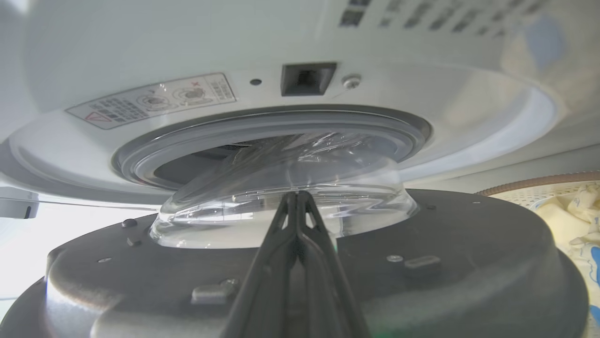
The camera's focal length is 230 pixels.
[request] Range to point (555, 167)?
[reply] about 287 mm
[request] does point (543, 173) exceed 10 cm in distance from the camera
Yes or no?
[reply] yes
